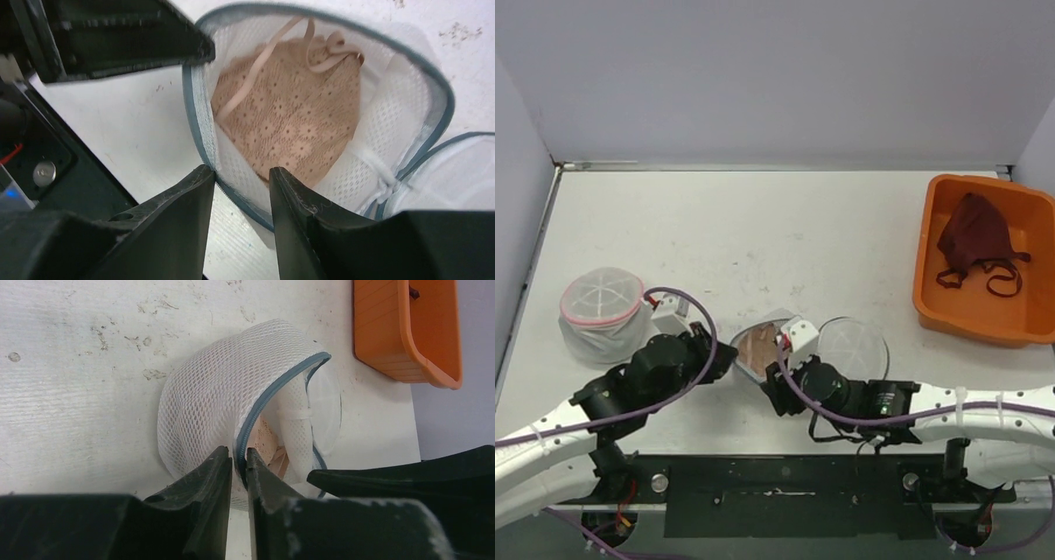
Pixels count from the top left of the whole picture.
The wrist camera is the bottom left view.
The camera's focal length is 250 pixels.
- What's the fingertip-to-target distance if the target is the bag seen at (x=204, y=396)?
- I'd put it at 4.7 centimeters.
